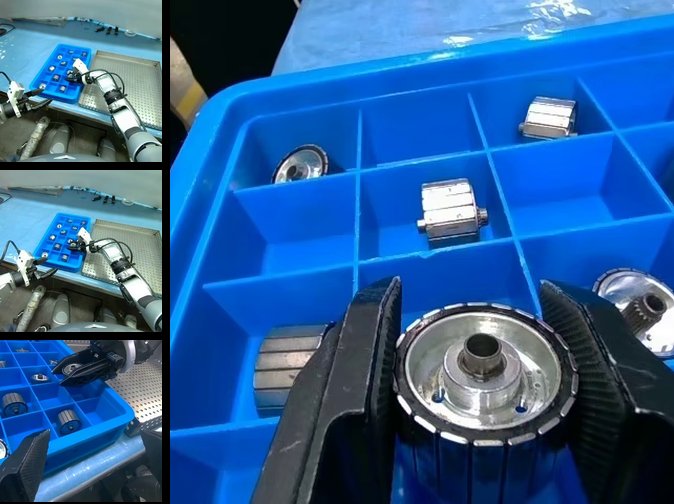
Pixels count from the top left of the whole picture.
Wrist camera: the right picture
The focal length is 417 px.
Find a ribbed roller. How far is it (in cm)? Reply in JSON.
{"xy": [485, 377], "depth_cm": 7.4}
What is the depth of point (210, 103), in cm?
18.1
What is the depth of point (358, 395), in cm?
6.1
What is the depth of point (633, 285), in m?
0.134
